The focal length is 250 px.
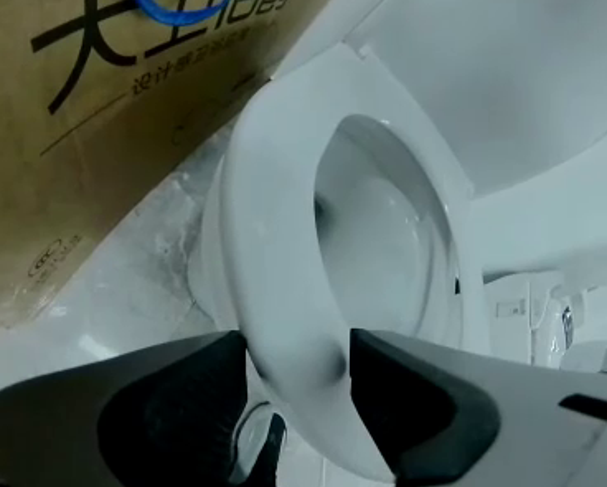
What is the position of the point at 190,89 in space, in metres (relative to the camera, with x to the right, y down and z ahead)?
(-0.154, -0.204, 0.281)

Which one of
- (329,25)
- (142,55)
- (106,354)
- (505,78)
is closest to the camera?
(142,55)

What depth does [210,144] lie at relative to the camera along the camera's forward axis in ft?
1.887

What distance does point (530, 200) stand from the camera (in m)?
0.599

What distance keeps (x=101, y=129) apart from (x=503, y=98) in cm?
50.3

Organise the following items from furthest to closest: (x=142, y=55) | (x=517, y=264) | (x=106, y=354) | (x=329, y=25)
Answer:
(x=517, y=264) → (x=329, y=25) → (x=106, y=354) → (x=142, y=55)

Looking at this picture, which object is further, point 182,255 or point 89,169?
point 182,255

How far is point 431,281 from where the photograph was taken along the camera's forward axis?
343 mm

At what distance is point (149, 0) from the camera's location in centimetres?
9.7

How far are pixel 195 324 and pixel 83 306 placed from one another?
227 mm

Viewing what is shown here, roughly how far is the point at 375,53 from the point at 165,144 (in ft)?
1.174

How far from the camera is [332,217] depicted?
487 millimetres

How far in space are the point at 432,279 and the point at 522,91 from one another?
0.307 metres

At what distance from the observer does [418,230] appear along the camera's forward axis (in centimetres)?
37.8

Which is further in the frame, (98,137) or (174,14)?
(98,137)

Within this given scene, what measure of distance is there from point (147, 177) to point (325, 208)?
348mm

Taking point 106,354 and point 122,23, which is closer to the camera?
point 122,23

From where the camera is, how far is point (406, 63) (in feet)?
0.944

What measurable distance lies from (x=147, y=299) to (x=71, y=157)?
0.358 metres

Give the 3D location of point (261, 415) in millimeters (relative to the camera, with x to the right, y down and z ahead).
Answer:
(-90, 378, 498)

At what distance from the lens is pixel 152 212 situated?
48.1cm

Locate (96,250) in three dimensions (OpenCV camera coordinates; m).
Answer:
(-0.406, 0.024, 0.412)

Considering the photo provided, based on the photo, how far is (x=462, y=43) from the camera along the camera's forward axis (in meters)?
0.237
